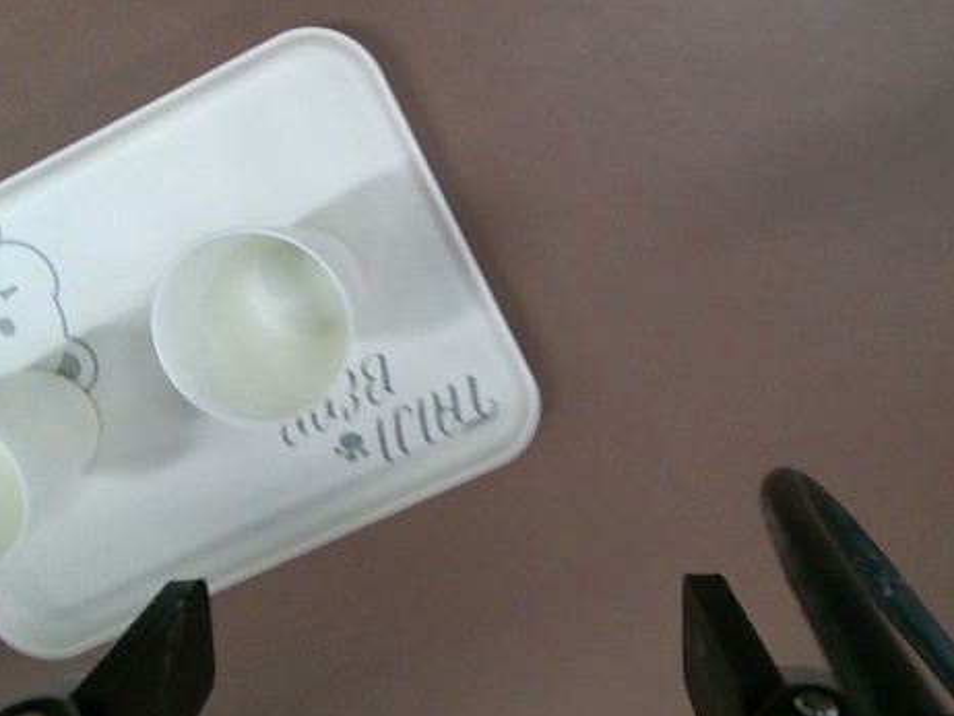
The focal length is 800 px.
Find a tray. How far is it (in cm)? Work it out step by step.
Location: (290, 137)
Endpoints: (65, 149), (273, 565)
Span in the image = √((273 − 65)² + (565 − 149)²) = 465 px
Actual span ≈ 22.3 cm
Depth = focal length × actual span ÷ span in the image = 800 × 22.3 ÷ 465 = 38.4 cm
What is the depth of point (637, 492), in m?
0.398
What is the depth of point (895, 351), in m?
0.382
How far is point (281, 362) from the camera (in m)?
0.365
